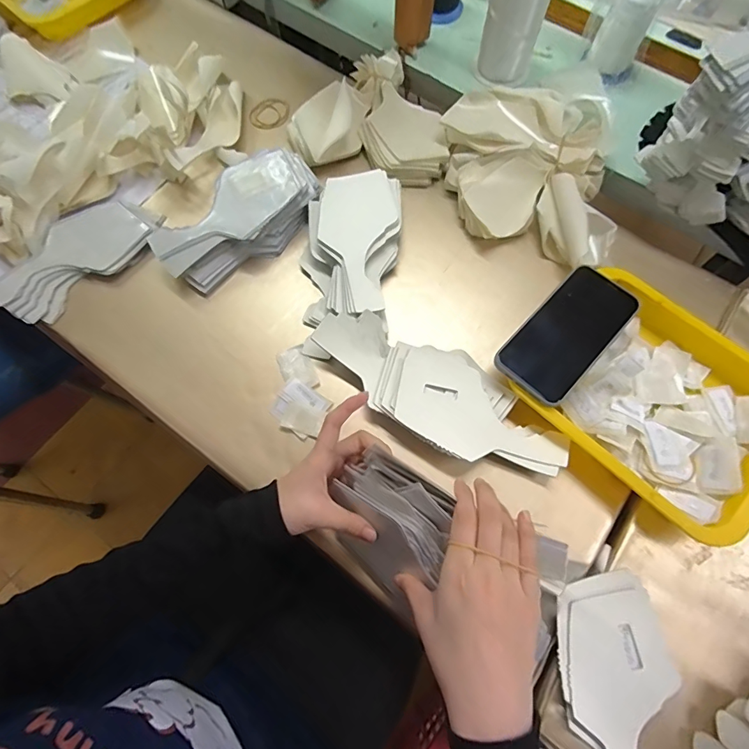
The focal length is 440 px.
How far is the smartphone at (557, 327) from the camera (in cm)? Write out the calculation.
Opposite edges: (612, 281), (521, 386)
Real span across the view ≈ 14.5 cm
Span in pixels = √((612 - 521)² + (386 - 281)²) = 139 px
Distance = focal length × real span / span in pixels = 440 × 14.5 / 139 = 45.9 cm
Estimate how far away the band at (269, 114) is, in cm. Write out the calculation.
Opposite edges: (249, 114), (289, 114)
Real span across the view ≈ 5.7 cm
Span in pixels = 289 - 249 = 40 px
Distance = focal length × real span / span in pixels = 440 × 5.7 / 40 = 62.7 cm
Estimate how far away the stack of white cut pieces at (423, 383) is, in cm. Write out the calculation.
Opposite edges: (322, 319), (562, 468)
Real span across the view ≈ 30.3 cm
Span in pixels = √((562 - 322)² + (468 - 319)²) = 282 px
Distance = focal length × real span / span in pixels = 440 × 30.3 / 282 = 47.3 cm
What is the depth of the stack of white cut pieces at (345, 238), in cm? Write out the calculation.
Opposite edges: (371, 170), (350, 314)
Real span across the view ≈ 17.5 cm
Span in pixels = √((371 - 350)² + (314 - 170)²) = 146 px
Distance = focal length × real span / span in pixels = 440 × 17.5 / 146 = 52.7 cm
